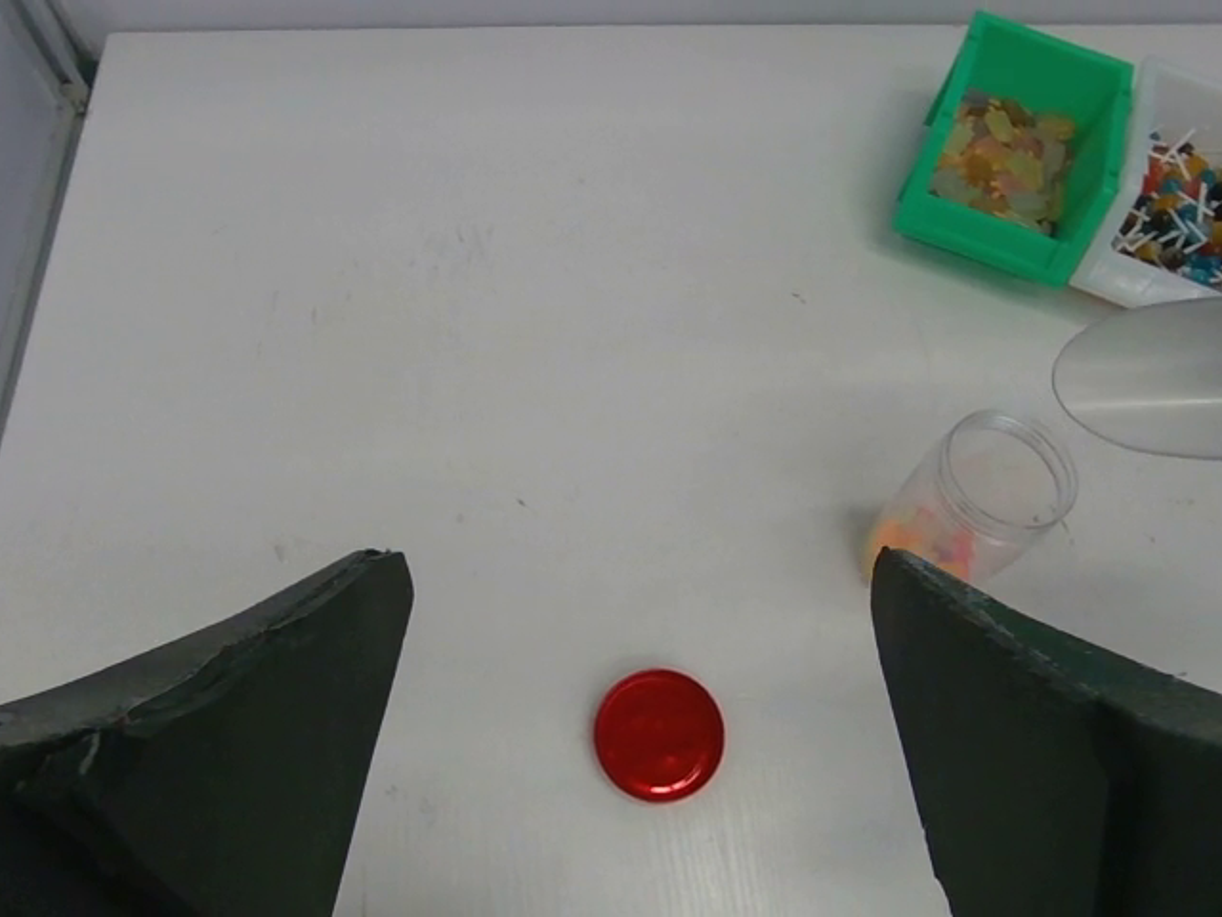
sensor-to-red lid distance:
41cm
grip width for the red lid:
6cm
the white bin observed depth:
58cm
